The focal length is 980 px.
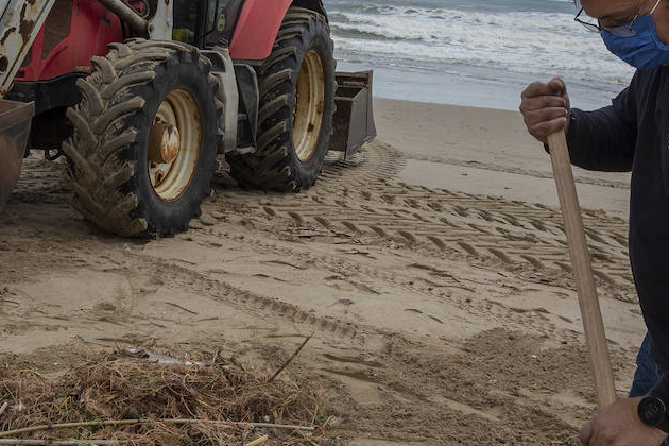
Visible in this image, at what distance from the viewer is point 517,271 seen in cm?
629

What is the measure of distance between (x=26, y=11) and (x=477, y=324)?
3.07 metres

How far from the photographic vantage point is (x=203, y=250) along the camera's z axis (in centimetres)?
602

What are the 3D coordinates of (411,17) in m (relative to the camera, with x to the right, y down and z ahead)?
(2.77, -7.53, 36.24)

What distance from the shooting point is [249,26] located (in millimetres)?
7463

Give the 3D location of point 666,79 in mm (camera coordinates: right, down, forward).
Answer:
(701, -307, 2162)

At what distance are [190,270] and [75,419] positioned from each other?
2.18 m

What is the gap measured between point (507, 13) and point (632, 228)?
43799mm

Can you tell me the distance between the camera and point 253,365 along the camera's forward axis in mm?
4323

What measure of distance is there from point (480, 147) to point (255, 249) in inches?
213

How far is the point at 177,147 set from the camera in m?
6.32

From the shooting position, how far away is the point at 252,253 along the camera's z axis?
6077 millimetres

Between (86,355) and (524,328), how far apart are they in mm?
2333

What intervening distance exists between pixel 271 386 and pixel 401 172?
5.48m

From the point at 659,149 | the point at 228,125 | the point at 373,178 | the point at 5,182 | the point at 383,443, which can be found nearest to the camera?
the point at 659,149

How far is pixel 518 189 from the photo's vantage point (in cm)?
881

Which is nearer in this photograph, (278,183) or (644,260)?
(644,260)

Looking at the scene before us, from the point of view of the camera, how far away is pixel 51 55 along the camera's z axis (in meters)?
6.04

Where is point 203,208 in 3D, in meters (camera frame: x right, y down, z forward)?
(-0.96, -0.11, 7.08)

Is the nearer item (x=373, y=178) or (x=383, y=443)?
(x=383, y=443)

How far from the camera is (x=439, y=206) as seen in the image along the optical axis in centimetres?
786

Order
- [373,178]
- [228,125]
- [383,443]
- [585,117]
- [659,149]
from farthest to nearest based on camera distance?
[373,178], [228,125], [383,443], [585,117], [659,149]
